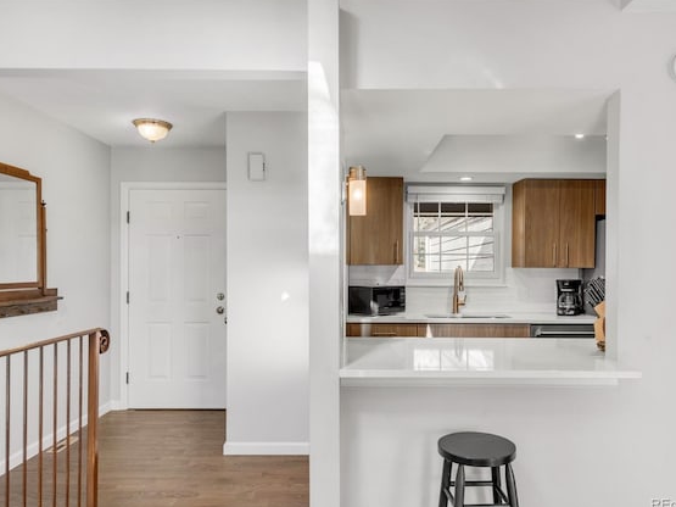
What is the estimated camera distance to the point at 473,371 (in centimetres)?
182

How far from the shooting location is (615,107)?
2036 millimetres

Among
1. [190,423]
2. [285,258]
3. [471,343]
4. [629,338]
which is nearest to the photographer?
[629,338]

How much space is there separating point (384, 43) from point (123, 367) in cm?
380

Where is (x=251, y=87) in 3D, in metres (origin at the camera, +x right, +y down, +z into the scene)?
(-0.53, -1.01, 2.89)

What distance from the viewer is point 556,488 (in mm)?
2072

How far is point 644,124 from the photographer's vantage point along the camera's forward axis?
200 cm

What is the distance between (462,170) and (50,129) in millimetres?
3291

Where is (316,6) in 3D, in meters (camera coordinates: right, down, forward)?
(-0.09, -0.96, 1.86)

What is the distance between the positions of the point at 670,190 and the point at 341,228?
143cm

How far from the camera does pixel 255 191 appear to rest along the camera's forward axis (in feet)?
11.1

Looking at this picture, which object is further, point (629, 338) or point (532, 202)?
point (532, 202)

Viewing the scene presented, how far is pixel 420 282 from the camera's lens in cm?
459

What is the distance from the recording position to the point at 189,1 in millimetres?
2066

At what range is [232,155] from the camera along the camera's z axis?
11.2 ft

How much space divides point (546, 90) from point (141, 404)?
418cm

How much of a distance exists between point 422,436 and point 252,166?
2.14 m

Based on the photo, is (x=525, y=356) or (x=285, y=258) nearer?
(x=525, y=356)

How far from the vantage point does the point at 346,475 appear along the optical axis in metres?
2.10

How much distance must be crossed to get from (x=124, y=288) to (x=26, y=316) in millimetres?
1165

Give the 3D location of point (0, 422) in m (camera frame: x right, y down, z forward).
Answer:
(-2.16, 1.08, 3.04)

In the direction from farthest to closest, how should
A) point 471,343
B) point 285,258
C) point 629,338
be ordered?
point 285,258
point 471,343
point 629,338

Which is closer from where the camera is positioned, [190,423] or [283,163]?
[283,163]
